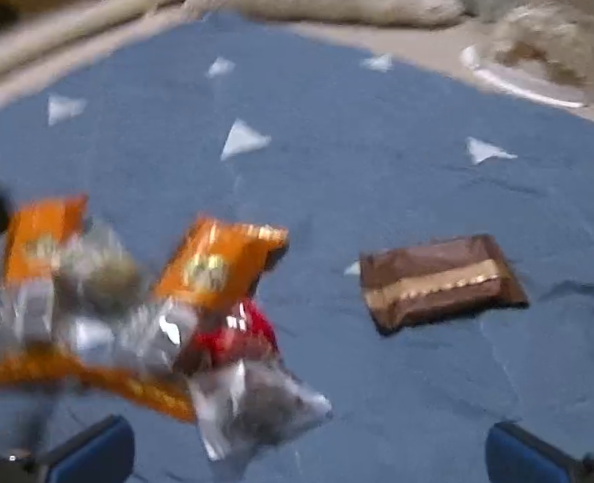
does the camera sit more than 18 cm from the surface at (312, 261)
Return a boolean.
true
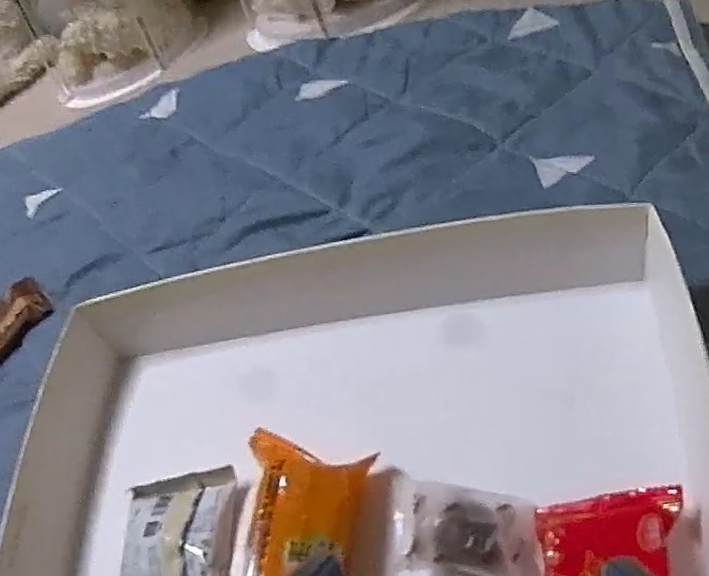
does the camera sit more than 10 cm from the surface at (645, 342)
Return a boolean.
true
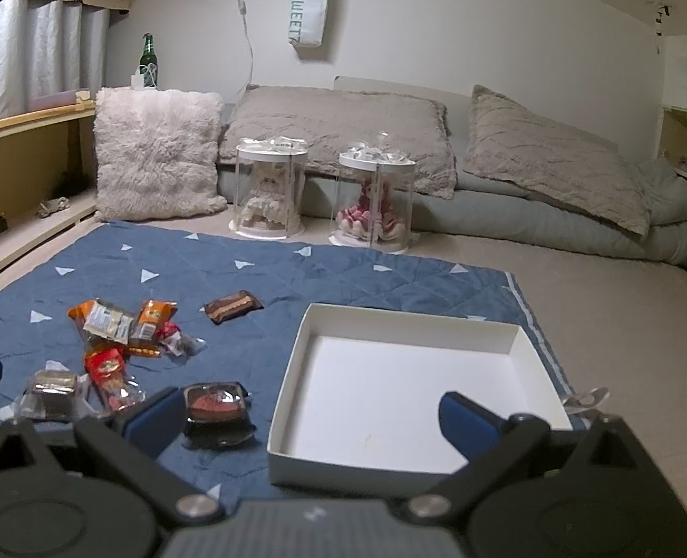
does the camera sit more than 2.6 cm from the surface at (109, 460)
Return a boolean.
true
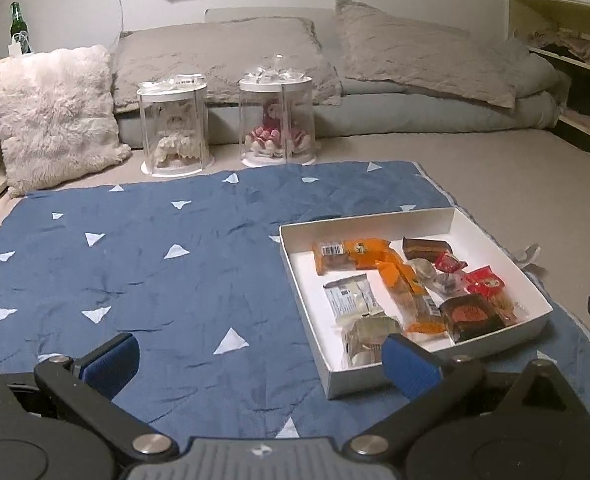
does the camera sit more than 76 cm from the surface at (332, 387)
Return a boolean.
false
